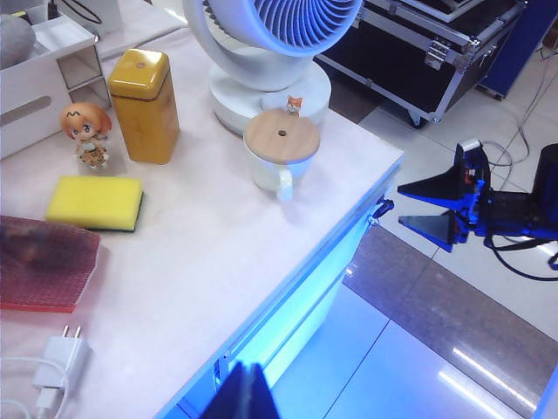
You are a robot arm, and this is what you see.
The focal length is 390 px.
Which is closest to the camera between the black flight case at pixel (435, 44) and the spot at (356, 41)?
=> the black flight case at pixel (435, 44)
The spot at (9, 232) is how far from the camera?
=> roughly 45.0 cm
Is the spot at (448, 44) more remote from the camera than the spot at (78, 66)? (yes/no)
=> yes
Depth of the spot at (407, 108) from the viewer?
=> roughly 178.1 cm
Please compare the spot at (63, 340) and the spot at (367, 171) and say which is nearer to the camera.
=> the spot at (63, 340)
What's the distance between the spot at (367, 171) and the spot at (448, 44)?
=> roughly 117.5 cm
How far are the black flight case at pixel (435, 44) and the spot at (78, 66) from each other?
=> roughly 138.0 cm
